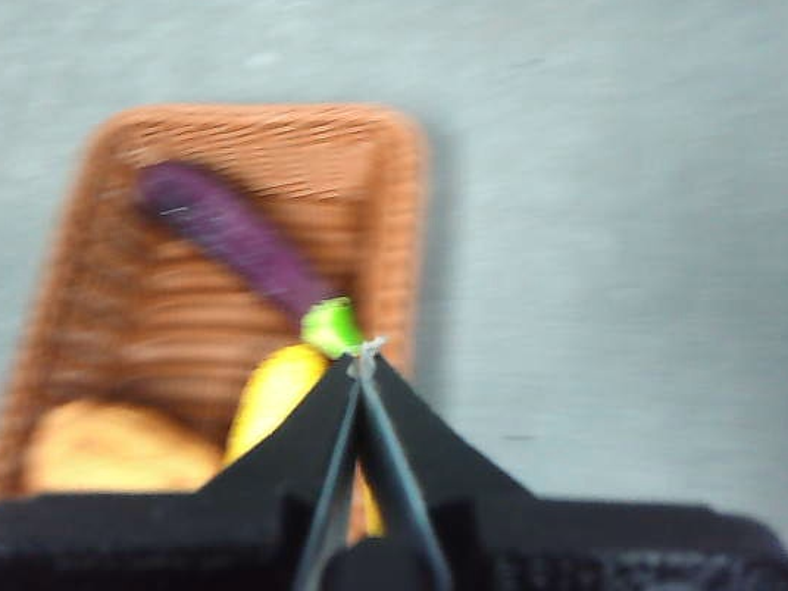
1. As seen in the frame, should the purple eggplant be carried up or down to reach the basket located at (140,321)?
Down.
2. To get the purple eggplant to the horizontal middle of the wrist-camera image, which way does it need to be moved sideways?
Right.
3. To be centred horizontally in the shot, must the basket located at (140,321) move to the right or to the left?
Right.
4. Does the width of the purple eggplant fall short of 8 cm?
Yes.
